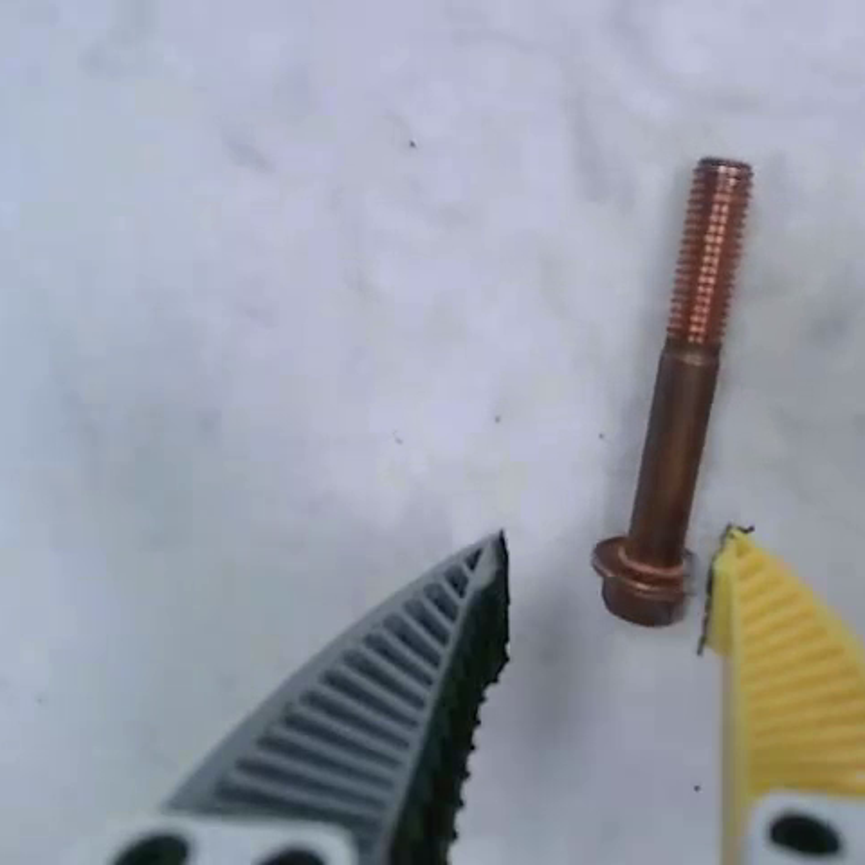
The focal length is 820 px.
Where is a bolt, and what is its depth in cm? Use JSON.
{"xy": [685, 361], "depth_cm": 11.9}
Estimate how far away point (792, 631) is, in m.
0.101
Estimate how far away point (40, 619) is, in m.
0.151
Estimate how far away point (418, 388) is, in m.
0.131
